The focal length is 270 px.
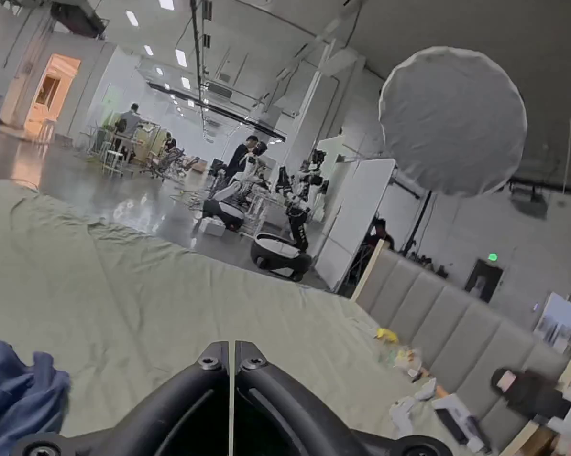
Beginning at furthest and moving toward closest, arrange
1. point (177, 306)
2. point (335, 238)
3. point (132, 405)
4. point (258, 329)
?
point (335, 238), point (258, 329), point (177, 306), point (132, 405)

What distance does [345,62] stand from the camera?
4394 mm

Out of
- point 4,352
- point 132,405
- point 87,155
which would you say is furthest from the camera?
point 87,155

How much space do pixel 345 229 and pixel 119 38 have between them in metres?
7.49

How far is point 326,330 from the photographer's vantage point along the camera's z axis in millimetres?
971

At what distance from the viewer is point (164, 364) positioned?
17.55 inches

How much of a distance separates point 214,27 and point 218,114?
109.63 inches

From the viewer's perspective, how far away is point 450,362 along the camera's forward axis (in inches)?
33.63

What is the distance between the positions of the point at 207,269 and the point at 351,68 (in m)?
7.01

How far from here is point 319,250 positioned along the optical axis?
4060mm

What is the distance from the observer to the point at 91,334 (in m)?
0.40

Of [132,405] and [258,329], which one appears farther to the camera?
[258,329]

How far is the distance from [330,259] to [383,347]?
2.67 metres

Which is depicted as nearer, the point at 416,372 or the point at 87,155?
the point at 416,372

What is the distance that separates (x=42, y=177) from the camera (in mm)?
2525

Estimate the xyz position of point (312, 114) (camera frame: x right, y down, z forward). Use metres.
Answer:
(0.727, -2.722, 6.235)

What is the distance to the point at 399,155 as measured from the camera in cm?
148.9

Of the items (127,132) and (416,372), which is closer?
(416,372)

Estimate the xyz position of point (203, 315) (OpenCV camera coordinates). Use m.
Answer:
(-0.219, 0.242, 0.696)

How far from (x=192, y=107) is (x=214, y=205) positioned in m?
4.12

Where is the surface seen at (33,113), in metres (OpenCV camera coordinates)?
(-6.263, -3.027, 4.428)

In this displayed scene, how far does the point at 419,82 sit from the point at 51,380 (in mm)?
1685

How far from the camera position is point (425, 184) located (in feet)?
4.87
